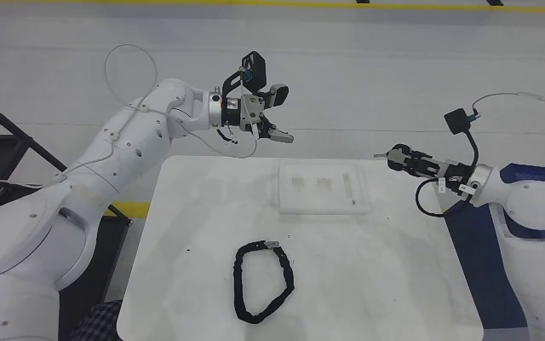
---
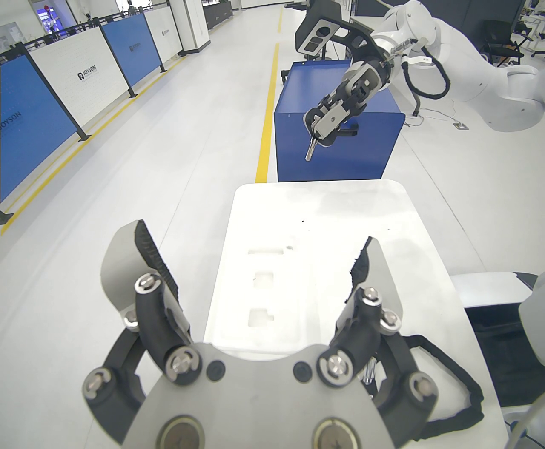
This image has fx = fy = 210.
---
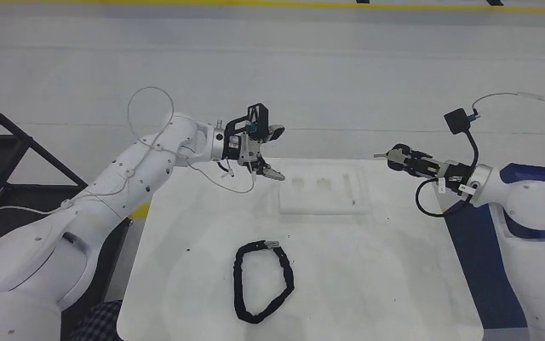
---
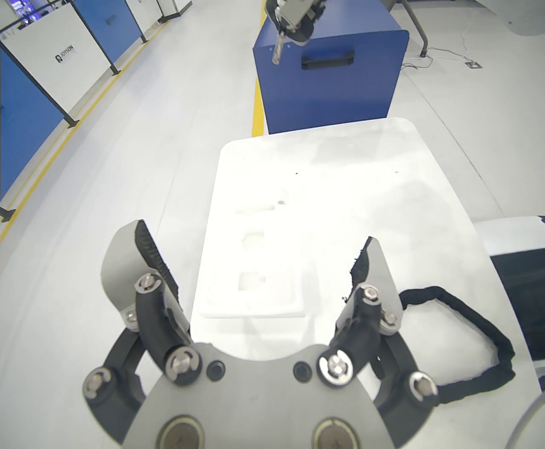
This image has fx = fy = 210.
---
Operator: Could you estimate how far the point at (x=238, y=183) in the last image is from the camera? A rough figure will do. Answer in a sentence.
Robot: It's 0.6 m away.
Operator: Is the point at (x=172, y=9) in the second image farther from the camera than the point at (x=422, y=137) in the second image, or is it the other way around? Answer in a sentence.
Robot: My answer is the point at (x=172, y=9) in the second image.
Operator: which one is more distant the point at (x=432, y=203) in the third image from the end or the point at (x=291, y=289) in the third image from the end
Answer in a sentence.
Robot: The point at (x=432, y=203) in the third image from the end sits farther back.
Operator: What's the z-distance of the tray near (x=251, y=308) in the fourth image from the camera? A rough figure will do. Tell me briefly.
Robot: Around 0.4 m.
